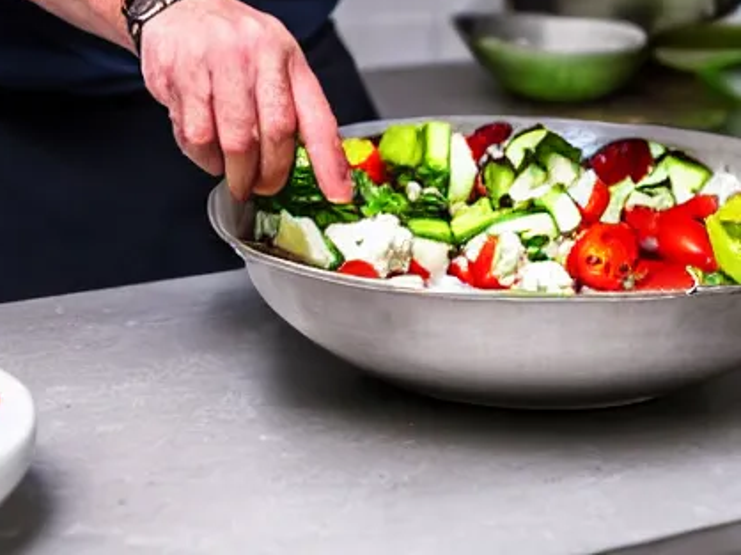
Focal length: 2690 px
Compute the depth of the sliced tomato at [623, 160] in camera coordinates. Don't use digits.
One hundred fifty-seven centimetres
Compute the depth of the cherry tomato at [605, 257] in camera coordinates. Don't use digits.
One hundred forty-one centimetres
Compute the depth of the metal bowl in background at [553, 54] in camera coordinates. Don't use digits.
Two hundred twenty-nine centimetres
Compute the depth of the chopped cucumber at [460, 169] in camera coordinates. Don't use digits.
One hundred fifty-four centimetres
